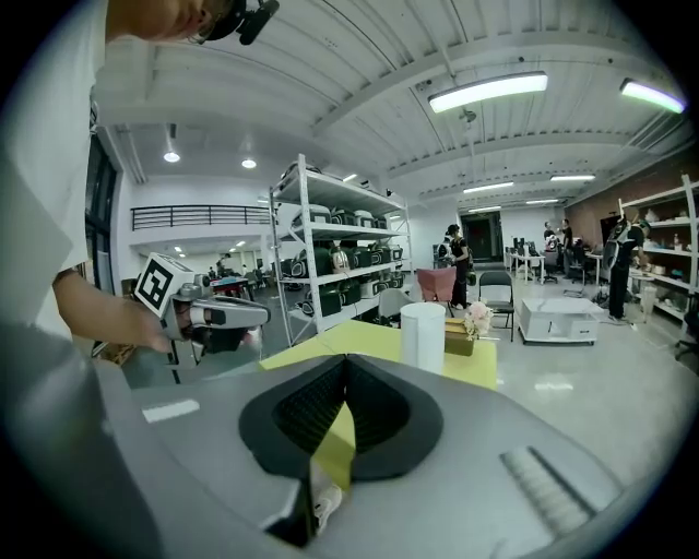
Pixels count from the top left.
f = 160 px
What's the depth to the point at 291,281? Answer in a sentence.
The distance from the camera to the point at 291,281 is 4.7 feet.
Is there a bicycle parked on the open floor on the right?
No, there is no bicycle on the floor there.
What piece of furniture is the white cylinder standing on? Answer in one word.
Table
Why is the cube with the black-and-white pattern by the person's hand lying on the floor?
The patterned cube isn't on the floor; it's attached to the grey device held in the person's hand.
How far is the spot near 422,336 from where the picture was taken? Answer in a sentence.
The estimated depth of the spot near 422,336 from the camera is 1.3 feet.
